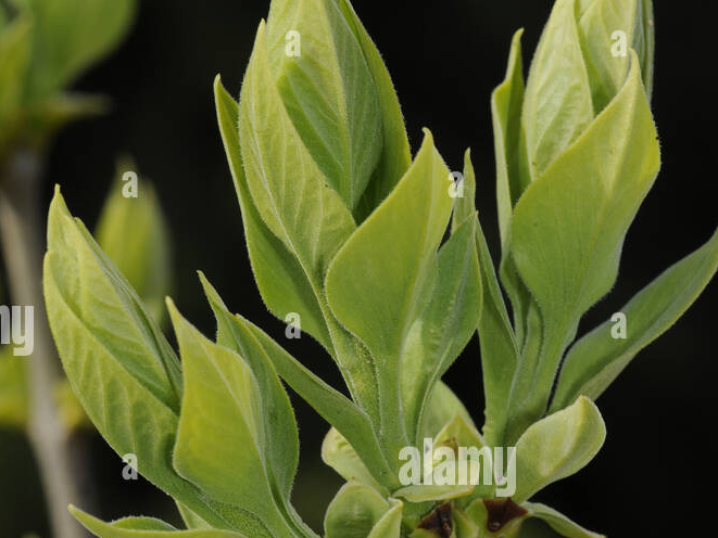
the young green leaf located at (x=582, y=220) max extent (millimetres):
29
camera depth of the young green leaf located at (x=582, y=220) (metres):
0.168
